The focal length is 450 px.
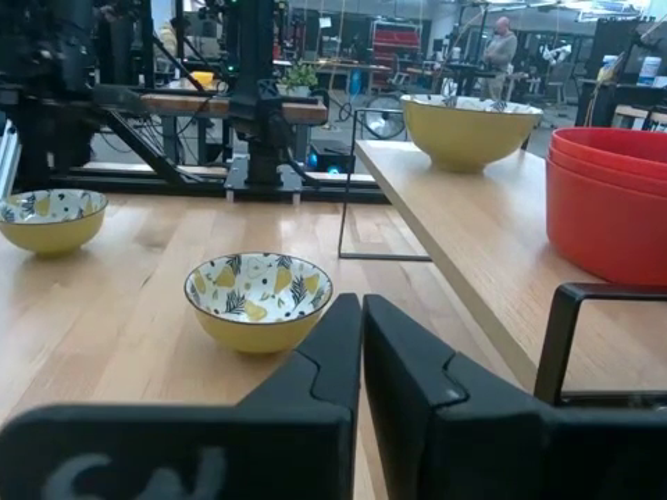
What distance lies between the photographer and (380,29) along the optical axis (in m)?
3.107

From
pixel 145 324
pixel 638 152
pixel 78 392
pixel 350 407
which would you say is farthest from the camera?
pixel 145 324

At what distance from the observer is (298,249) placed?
1.920ft

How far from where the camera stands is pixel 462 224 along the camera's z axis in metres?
0.286

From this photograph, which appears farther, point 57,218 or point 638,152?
point 57,218

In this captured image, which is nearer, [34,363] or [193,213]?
[34,363]

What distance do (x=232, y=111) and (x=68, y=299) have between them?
1.187 feet

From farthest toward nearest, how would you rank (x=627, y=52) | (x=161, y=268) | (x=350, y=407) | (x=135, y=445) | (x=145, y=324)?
1. (x=627, y=52)
2. (x=161, y=268)
3. (x=145, y=324)
4. (x=350, y=407)
5. (x=135, y=445)

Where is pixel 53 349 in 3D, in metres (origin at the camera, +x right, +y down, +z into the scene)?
(-0.227, 0.080, 0.353)

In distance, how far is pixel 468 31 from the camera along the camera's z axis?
318.2 cm

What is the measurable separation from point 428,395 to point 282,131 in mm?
676

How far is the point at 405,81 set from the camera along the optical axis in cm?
323.8

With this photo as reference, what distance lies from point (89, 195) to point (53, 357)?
245mm

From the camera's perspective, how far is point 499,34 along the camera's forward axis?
10.560 ft

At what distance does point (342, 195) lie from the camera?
0.773 metres

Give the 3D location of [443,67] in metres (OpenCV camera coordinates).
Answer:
(0.787, -1.305, 3.236)

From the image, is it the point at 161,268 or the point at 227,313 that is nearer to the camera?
the point at 227,313

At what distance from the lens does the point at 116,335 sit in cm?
37.9

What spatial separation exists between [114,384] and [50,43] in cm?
33.9

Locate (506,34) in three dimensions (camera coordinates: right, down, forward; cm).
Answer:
(122.8, -153.7, 322.8)

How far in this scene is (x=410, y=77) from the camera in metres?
3.233

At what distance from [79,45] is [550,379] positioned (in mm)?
521

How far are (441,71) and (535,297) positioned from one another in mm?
3371
